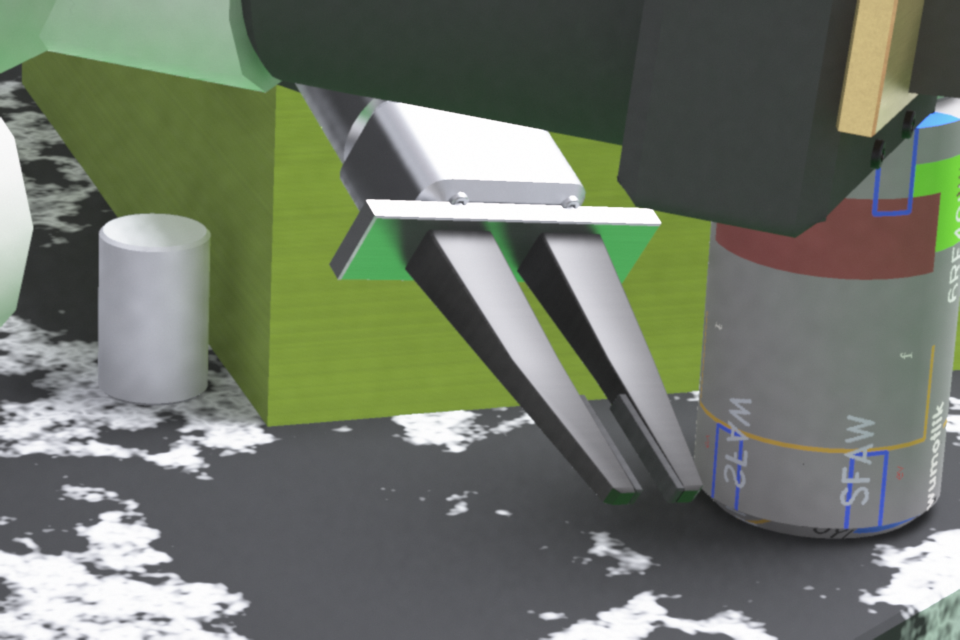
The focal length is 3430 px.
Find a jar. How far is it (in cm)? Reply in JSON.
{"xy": [837, 352], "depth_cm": 102.7}
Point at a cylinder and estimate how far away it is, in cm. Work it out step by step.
Position in the image: (153, 309)
Edge pixels: (152, 405), (154, 214)
Size in the image = √((154 − 152)² + (405 − 214)²) = 191 px
Actual size ≈ 6.4 cm
Distance = focal length × actual size / size in the image = 3430 × 6.4 / 191 = 114.9 cm
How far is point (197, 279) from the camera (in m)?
1.124
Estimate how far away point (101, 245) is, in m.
1.123
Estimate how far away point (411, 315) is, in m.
1.122
